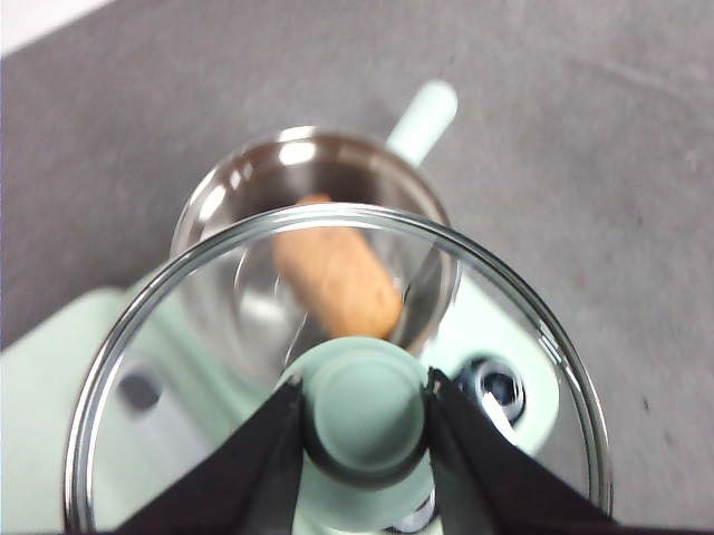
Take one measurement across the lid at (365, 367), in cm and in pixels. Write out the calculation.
Real size ≈ 14.9 cm
Endpoints: (92, 367), (582, 367)
Apparent size = 582 − 92 = 490 px
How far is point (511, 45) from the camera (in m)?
0.545
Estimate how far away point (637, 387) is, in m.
0.403
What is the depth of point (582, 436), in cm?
15.6
